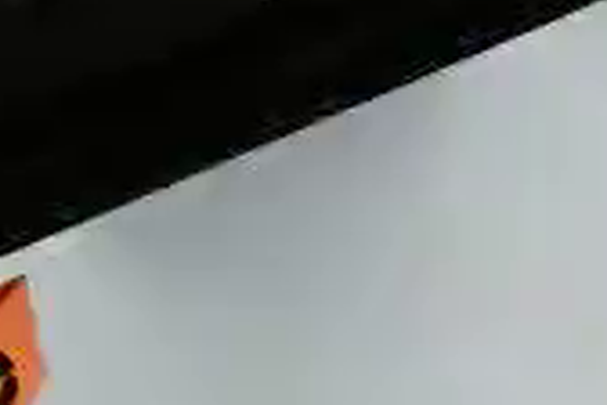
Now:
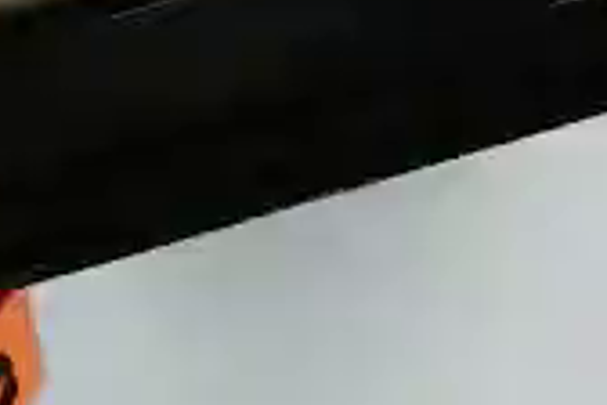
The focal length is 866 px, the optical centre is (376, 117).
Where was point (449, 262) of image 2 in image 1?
[423, 238]
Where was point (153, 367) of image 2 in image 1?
[131, 357]
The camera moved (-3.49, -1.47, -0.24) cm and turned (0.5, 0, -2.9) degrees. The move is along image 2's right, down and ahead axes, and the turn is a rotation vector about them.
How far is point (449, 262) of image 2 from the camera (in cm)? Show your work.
Same point in image 1: (423, 238)
Lens distortion: small
Corrected for the turn = (423, 238) rotated by (-0.5, 0, 2.9) degrees = (417, 248)
Parallax in x = 417 - 449 = -32 px
Pixels from centre = 417 - 376 = 41 px
Depth = (focal length * move right - pixels from centre * move ahead) / parallax = (866 * (-3.49) - 41 * (-0.24)) / (-32) = (-3022.34 - (-9.84)) / (-32) = -3012.5 / (-32) = 94.1 cm
